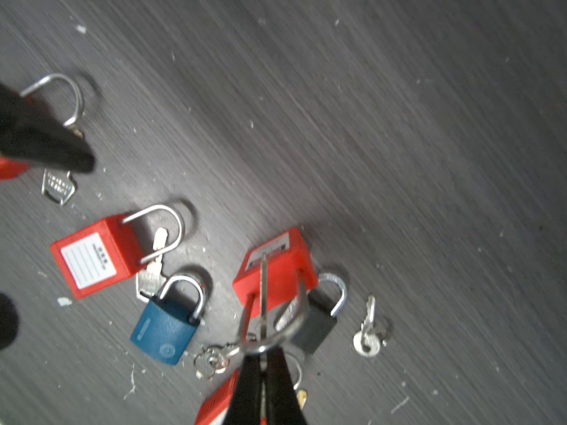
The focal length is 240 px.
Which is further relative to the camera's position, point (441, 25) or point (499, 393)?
point (499, 393)

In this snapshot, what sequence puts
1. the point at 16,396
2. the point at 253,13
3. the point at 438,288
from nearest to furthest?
the point at 253,13
the point at 438,288
the point at 16,396

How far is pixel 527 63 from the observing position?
0.14 m

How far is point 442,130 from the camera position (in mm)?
148

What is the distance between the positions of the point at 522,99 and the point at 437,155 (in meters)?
0.05

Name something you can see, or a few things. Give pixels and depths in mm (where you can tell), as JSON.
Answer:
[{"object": "held key", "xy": [263, 290]}, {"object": "black padlock", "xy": [318, 326], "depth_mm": 155}]

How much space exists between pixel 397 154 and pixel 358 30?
70mm

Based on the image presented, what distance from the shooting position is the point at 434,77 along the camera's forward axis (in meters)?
0.14

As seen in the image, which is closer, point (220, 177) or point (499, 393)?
point (220, 177)

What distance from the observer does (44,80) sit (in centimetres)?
14.2

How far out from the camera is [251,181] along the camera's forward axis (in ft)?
0.50

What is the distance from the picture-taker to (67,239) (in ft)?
0.46

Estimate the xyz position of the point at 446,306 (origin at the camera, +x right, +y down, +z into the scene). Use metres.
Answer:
(0.105, 0.058, 0.164)

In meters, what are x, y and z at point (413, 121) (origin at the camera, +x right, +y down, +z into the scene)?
(0.075, -0.050, 0.147)

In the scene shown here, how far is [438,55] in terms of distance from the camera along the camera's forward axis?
14.2 centimetres

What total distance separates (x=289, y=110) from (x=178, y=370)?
193mm

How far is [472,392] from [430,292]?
76mm

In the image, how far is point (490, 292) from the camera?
6.39 inches
